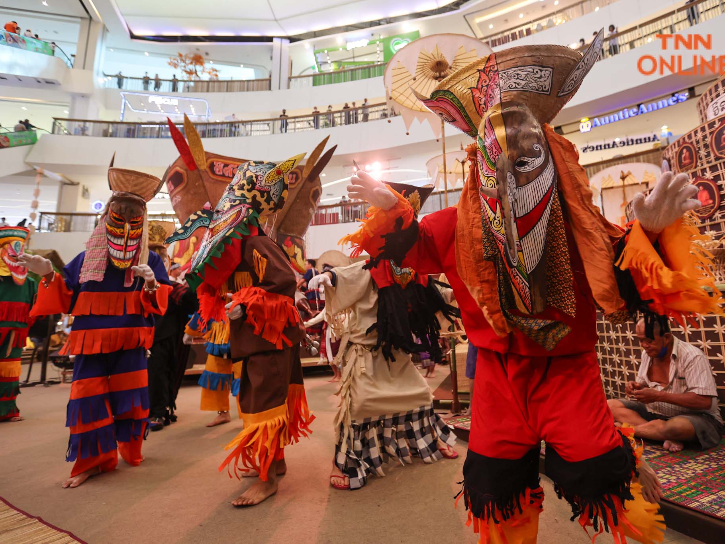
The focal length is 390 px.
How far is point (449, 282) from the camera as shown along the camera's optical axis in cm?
133

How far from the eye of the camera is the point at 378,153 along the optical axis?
1360 centimetres

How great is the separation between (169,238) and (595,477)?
7.17ft

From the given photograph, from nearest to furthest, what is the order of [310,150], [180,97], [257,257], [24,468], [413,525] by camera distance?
[413,525]
[257,257]
[24,468]
[310,150]
[180,97]

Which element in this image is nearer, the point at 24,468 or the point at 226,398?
the point at 24,468

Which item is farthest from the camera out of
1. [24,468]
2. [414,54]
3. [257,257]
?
[414,54]

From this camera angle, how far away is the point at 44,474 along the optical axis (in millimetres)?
2446

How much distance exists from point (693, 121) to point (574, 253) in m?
13.1

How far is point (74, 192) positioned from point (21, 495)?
15918 mm

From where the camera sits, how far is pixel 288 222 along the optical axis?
9.52 feet

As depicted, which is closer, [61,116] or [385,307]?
[385,307]

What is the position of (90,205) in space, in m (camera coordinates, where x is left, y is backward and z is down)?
(10.73, -15.22, -2.60)

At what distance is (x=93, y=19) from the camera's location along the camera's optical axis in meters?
16.1

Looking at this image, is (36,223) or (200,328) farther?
(36,223)

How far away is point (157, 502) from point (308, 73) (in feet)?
66.1

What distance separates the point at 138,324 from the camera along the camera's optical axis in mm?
2552

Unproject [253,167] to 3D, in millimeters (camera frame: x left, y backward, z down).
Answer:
(663, -2338, -631)

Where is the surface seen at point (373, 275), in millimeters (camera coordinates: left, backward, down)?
(-74, -2537, 24)

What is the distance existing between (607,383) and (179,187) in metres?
3.92

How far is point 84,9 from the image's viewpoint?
51.1ft

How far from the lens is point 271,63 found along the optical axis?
59.3 feet

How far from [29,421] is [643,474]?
495 cm

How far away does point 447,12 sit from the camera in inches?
600
